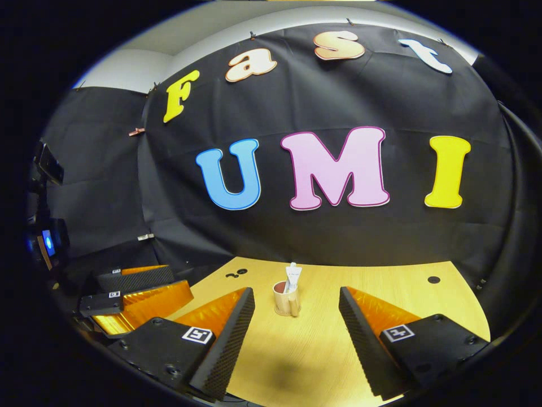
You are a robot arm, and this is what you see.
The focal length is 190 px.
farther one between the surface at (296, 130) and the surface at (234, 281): surface at (234, 281)
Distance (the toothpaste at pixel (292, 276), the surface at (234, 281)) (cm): 38.7
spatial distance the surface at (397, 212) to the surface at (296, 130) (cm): 48.0
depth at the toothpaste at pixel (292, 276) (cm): 46.7
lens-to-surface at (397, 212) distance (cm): 51.7
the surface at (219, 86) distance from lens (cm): 62.4
